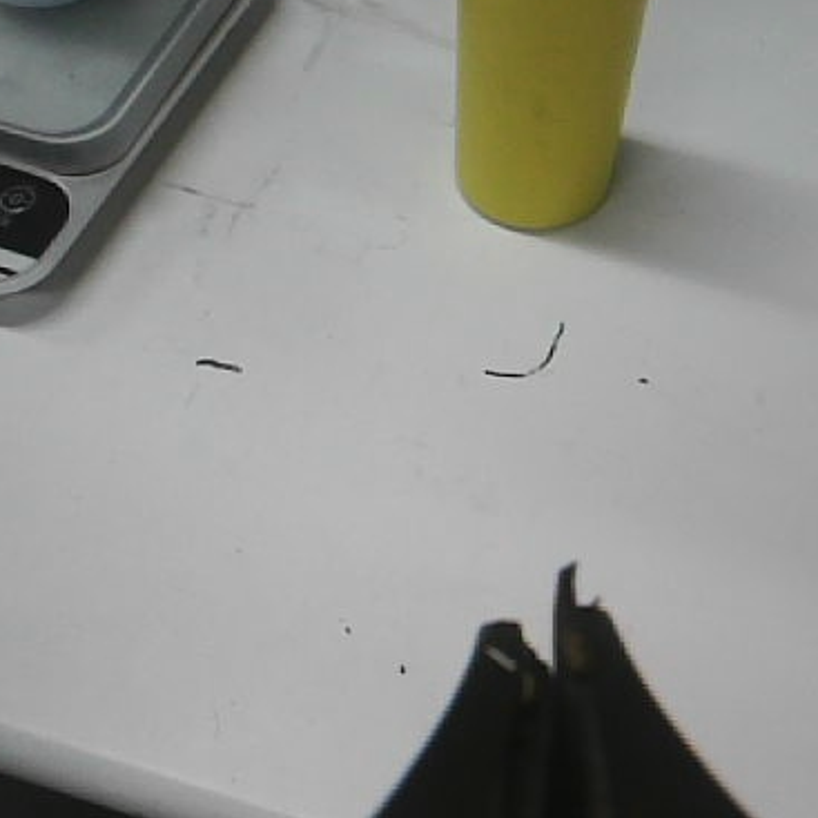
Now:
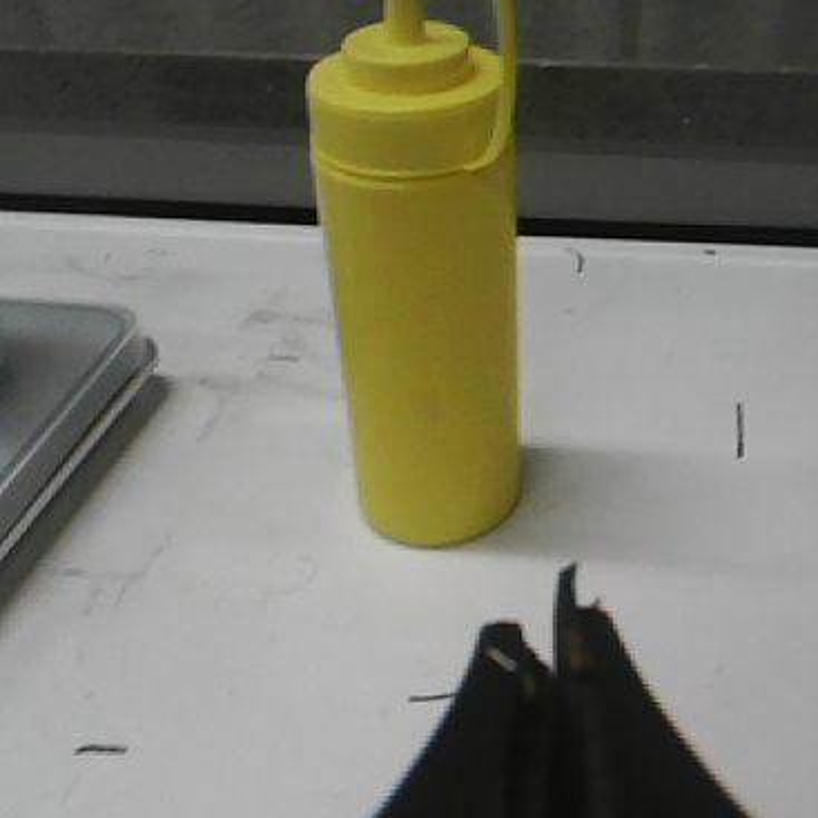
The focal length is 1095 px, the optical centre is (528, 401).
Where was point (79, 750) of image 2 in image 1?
[199, 361]
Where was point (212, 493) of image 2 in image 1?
[317, 131]
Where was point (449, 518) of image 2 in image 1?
[541, 207]
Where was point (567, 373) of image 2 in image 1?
[676, 57]
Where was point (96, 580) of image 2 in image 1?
[209, 203]
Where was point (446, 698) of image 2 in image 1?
[517, 378]
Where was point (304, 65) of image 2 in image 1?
out of view
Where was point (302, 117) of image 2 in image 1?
out of view
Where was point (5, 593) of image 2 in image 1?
[126, 201]
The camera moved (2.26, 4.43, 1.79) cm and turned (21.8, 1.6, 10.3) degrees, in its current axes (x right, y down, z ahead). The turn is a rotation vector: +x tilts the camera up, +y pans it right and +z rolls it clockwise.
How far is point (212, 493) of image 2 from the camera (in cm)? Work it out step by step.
Same point in image 1: (317, 131)
Lens distortion: small
With the camera's turn undone = (317, 131) rotated by (-21.8, -1.6, -10.3) degrees = (281, 596)
Disparity in y = 596 − 493 = 103 px
Pixels from centre = 596 − 401 = 195 px
Depth = (focal length × move down − pixels from centre × move ahead) ÷ disparity = (1095 × 4.43 − 195 × 1.79) ÷ 103 = (4850.85 − 349.05) ÷ 103 = 4501.8 ÷ 103 = 43.7 cm
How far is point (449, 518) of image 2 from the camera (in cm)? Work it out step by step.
Same point in image 1: (541, 207)
Lens distortion: small
With the camera's turn undone = (541, 207) rotated by (-21.8, -1.6, -10.3) degrees = (513, 630)
Disparity in y = 630 − 518 = 112 px
Pixels from centre = 630 − 401 = 229 px
Depth = (focal length × move down − pixels from centre × move ahead) ÷ disparity = (1095 × 4.43 − 229 × 1.79) ÷ 112 = (4850.85 − 409.91) ÷ 112 = 4440.94 ÷ 112 = 39.7 cm
